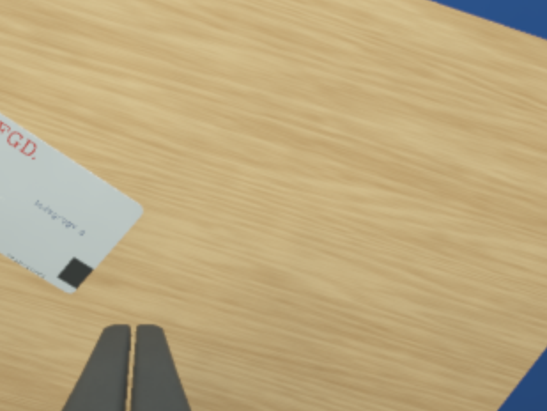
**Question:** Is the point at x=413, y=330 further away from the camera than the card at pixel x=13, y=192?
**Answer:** yep

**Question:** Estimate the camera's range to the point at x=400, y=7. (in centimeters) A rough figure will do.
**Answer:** 23

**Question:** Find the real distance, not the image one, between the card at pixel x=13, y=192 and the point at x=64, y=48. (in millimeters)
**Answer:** 63

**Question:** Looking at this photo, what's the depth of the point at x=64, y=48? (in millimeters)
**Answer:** 230

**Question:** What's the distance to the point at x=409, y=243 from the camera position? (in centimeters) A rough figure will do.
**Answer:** 28

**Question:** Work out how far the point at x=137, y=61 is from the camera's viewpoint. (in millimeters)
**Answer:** 235

